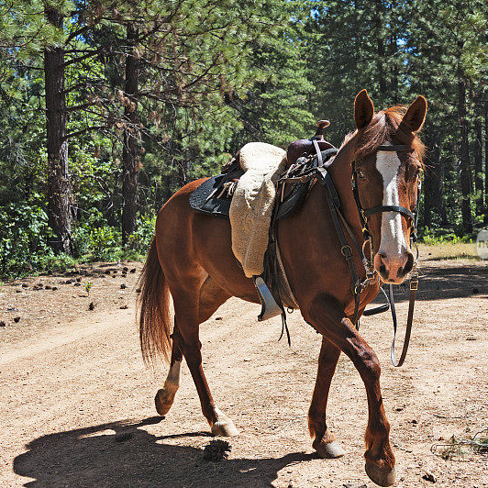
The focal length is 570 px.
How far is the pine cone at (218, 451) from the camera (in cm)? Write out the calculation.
Edge pixels: (203, 450), (231, 450)
Physical size ~ 19.8 cm
Size in pixels = 231 - 203 = 28 px
Depth = focal length * physical size / size in pixels = 570 * 19.8 / 28 = 403.1 cm
